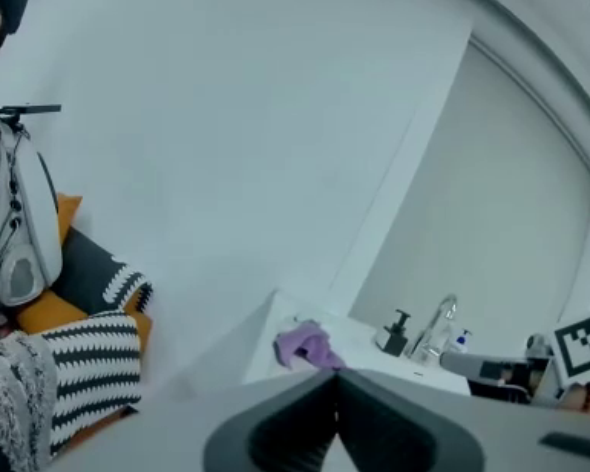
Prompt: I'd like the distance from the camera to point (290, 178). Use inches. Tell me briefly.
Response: Point (290, 178) is at a depth of 29.0 inches.

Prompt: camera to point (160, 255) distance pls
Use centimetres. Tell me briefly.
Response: From where the picture was taken, point (160, 255) is about 73.1 centimetres away.

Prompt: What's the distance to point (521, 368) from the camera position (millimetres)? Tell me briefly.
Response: In this image, the depth of point (521, 368) is roughly 145 millimetres.

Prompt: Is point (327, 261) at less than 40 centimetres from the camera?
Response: No.

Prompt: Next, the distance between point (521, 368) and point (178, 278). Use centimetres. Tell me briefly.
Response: In the real scene, point (521, 368) and point (178, 278) are separated by 84.3 centimetres, point to point.

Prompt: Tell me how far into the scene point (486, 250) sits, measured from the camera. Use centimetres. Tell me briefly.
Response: Measured from the camera, point (486, 250) is 90.3 centimetres away.

